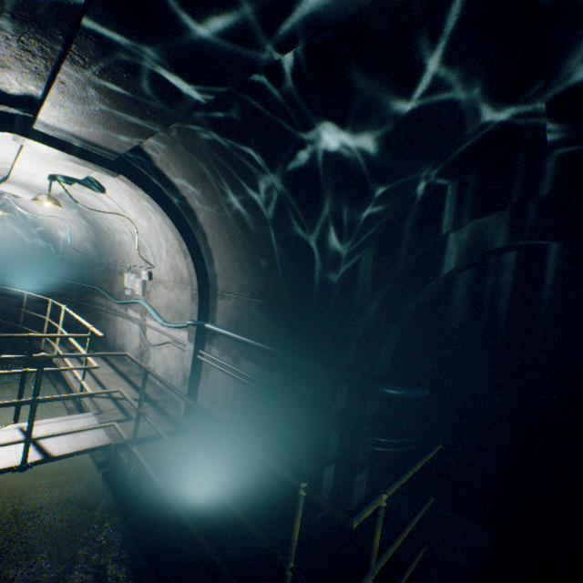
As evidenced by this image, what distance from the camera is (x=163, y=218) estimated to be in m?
4.62

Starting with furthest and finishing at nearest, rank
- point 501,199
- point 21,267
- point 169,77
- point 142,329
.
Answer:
1. point 21,267
2. point 142,329
3. point 501,199
4. point 169,77

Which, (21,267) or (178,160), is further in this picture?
(21,267)

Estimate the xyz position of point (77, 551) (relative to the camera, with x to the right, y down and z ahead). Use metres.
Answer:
(-2.50, 3.05, 3.42)

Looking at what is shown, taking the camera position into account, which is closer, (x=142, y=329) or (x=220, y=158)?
(x=220, y=158)

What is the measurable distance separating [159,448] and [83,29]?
441 cm

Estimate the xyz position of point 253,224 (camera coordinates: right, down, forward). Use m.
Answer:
(-0.48, -0.85, 3.69)

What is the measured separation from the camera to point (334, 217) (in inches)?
112

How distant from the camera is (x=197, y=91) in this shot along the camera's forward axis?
215 cm

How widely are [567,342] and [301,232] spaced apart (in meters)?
2.55

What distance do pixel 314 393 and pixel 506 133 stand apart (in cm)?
299

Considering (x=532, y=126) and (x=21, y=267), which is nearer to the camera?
(x=532, y=126)

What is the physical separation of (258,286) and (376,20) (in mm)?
3144

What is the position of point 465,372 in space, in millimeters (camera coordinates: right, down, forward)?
(1684, 782, 2828)

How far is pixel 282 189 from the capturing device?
2998 millimetres

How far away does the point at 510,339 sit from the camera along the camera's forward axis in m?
2.62

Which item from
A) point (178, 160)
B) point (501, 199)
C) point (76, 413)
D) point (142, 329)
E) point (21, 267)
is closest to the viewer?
point (501, 199)

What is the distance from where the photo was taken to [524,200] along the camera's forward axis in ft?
7.69

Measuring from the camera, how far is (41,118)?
3000mm

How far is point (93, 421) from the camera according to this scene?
445 centimetres

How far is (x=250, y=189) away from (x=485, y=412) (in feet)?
10.7

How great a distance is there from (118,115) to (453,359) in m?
3.94

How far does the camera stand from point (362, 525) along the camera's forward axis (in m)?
3.32
